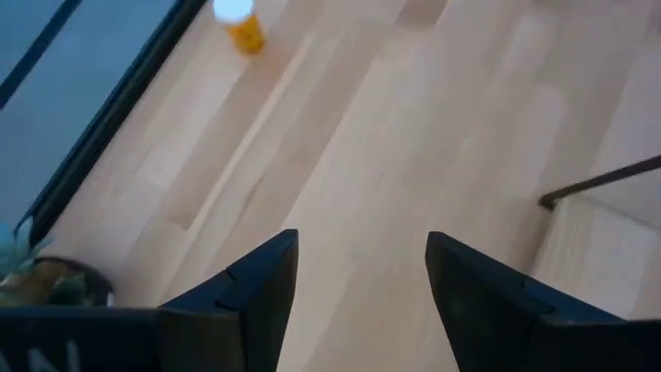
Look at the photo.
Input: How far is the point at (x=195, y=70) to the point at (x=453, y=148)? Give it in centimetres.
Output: 33.6
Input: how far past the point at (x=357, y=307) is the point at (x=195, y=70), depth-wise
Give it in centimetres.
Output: 7.1
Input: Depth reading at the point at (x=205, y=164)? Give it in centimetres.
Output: 39.8
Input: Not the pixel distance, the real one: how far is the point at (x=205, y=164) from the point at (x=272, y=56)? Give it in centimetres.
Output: 16.2
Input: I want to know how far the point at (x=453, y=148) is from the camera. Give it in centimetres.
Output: 39.0
